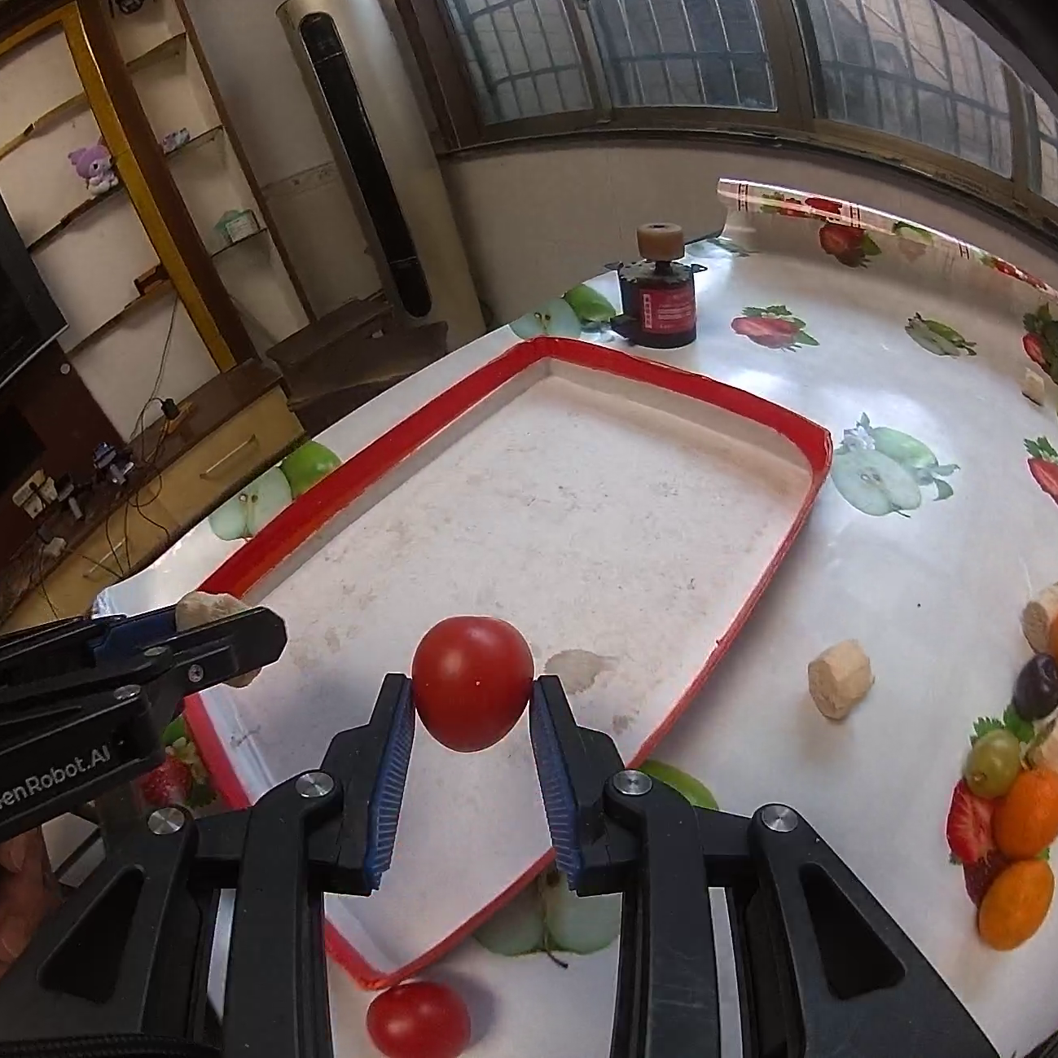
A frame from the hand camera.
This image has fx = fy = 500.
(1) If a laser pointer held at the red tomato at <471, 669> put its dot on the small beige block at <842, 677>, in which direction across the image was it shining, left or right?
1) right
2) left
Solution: 1)
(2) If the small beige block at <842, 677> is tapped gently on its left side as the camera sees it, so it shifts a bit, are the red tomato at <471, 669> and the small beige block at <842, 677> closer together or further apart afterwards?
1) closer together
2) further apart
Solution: 2)
